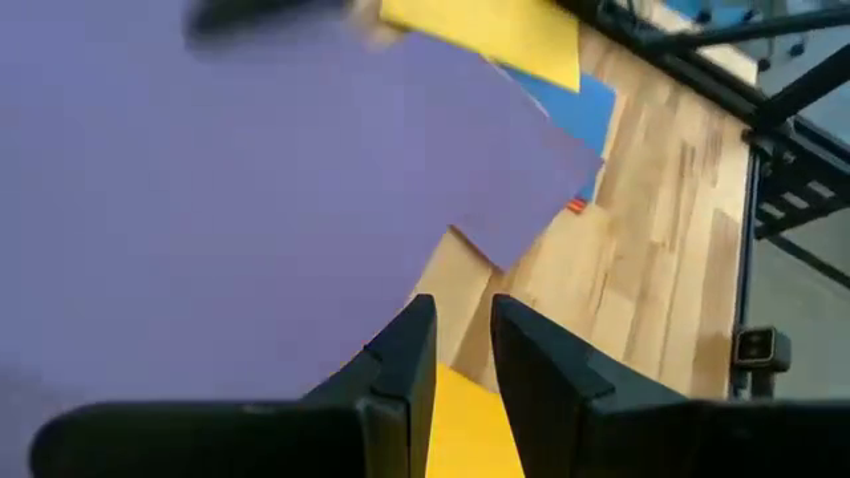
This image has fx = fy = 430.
From the fingertips, the distance to the purple sheet seen at (241, 179) comes to 16 inches.
